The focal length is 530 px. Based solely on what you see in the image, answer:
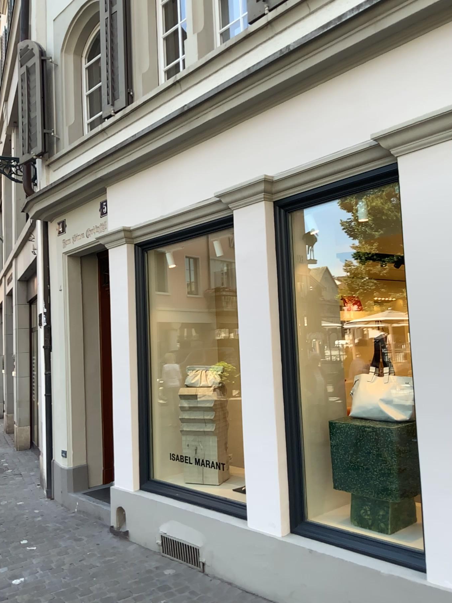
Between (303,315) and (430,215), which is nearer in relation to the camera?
(430,215)

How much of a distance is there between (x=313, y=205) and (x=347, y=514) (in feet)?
6.57

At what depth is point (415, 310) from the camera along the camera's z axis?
2.76 metres

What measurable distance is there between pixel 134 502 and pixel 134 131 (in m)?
3.14

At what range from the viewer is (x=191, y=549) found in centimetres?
399

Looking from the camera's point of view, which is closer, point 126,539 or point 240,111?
point 240,111

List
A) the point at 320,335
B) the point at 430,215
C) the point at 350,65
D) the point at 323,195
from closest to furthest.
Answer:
1. the point at 430,215
2. the point at 350,65
3. the point at 323,195
4. the point at 320,335

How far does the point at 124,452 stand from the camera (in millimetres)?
4797

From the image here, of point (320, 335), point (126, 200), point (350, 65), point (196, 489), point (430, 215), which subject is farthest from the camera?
point (126, 200)

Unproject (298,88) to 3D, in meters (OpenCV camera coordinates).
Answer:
(0.46, -1.34, 3.34)

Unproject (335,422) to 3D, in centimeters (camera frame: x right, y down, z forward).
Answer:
(73, 81, 356)

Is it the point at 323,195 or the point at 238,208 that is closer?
the point at 323,195

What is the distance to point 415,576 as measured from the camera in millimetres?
2711

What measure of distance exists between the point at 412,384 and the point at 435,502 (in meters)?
0.62

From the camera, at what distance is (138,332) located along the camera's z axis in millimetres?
4767

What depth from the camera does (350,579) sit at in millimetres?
2945

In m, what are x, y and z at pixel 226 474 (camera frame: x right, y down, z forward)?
(0.00, 1.43, 4.39)

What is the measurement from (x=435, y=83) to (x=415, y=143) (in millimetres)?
301

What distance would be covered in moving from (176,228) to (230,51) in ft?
4.58

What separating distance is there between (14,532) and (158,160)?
3.58m

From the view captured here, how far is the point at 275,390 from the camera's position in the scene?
3.48 metres

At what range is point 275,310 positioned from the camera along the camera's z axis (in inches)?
139

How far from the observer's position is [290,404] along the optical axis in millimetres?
3560
